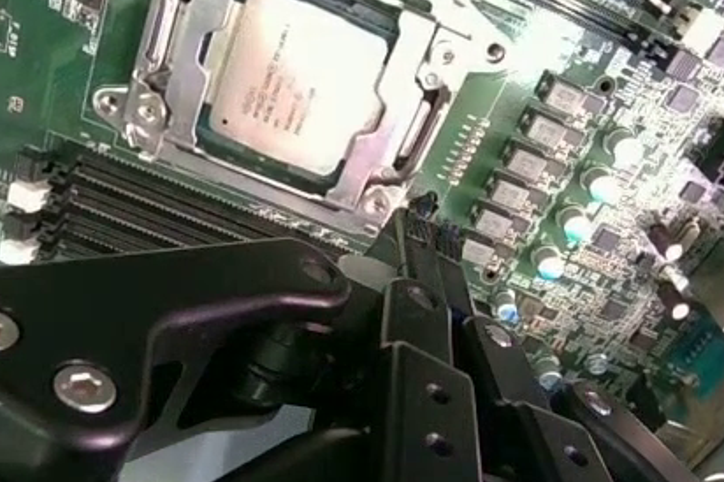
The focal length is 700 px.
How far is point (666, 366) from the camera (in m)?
0.239
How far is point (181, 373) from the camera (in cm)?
9.5
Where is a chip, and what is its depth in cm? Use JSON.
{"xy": [287, 101], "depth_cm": 18.9}
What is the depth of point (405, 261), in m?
0.140
